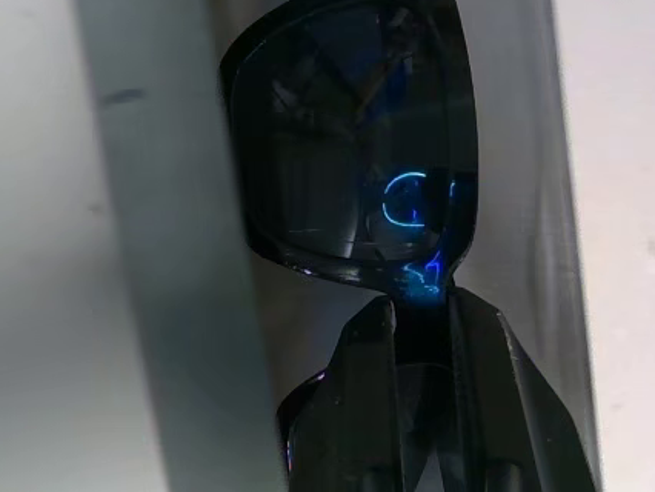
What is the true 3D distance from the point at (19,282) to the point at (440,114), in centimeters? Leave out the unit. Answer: 8.9
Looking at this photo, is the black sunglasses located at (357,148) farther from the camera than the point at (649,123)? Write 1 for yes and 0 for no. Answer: 0
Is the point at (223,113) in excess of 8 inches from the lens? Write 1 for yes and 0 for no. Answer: 0
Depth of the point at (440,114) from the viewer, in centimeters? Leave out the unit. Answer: 12.0
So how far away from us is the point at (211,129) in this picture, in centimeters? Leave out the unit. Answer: 13.5
